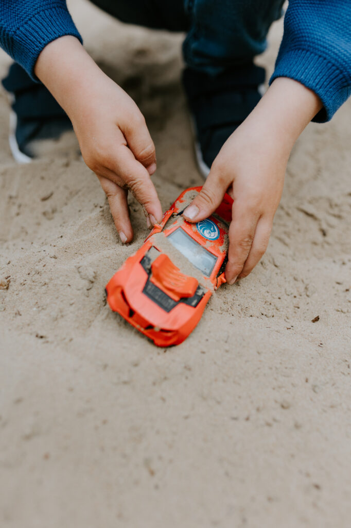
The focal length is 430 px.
The orange toy car has a width of 2.2 inches.
From the look of it, the orange toy car is 11.3 inches from the camera.
